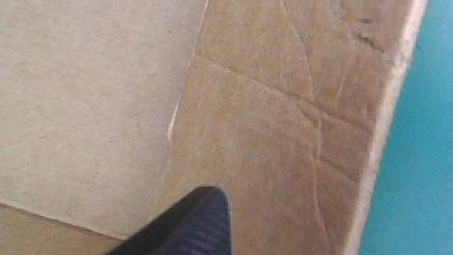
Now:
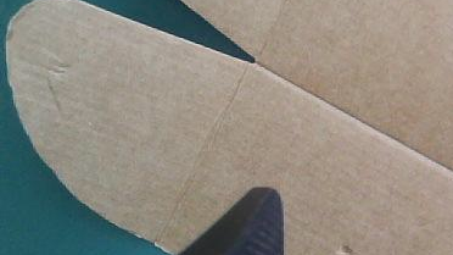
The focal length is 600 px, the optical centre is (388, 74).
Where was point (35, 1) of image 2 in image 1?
out of view
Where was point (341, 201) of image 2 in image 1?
out of view
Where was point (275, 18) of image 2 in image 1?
out of view
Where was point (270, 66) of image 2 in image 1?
out of view
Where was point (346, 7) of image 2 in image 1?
out of view
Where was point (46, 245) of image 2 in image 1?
out of view
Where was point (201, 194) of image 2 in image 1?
out of view
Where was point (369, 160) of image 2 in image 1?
out of view
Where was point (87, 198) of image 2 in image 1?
out of view
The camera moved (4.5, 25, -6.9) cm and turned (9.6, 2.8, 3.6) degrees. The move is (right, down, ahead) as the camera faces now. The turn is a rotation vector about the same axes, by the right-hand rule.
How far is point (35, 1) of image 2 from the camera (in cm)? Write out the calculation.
In image 1: out of view, so can't triangulate
Estimated depth ≈ 27.5 cm
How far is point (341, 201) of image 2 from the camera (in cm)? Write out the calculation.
In image 1: out of view, so can't triangulate
Estimated depth ≈ 28.5 cm
